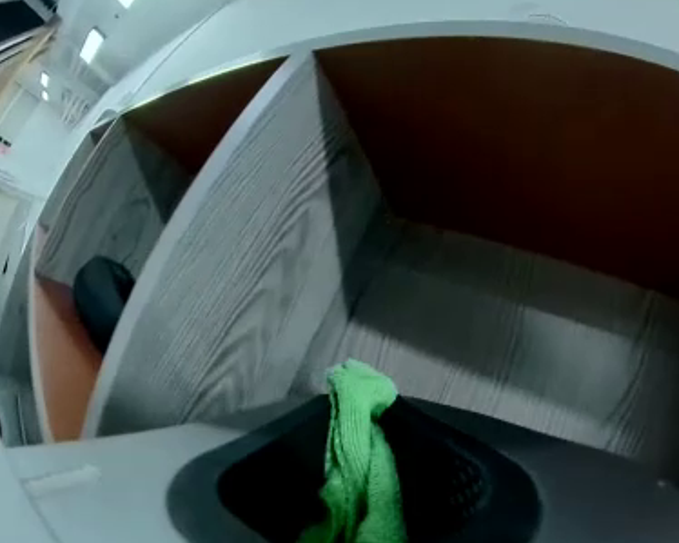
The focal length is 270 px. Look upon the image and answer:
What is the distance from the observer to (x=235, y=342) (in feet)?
0.362

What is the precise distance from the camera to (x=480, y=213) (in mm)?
144

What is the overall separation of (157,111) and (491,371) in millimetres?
333

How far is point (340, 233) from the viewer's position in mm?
151

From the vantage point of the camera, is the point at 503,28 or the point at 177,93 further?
the point at 177,93

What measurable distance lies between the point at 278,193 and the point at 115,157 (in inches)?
12.19

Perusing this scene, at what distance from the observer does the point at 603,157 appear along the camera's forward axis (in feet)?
0.224

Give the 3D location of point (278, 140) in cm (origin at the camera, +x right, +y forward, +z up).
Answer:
(-2.4, 9.8, 5.0)

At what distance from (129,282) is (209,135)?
156mm

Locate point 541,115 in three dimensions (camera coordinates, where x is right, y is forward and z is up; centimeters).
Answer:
(6.8, 7.1, 5.3)

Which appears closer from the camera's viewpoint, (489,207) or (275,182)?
(275,182)

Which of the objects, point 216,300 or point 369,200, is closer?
point 216,300

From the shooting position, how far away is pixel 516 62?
6.0cm

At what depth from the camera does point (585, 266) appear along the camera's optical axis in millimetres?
130

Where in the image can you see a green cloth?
[354,511]

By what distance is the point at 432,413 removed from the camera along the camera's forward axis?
81 millimetres

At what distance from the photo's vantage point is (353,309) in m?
0.190
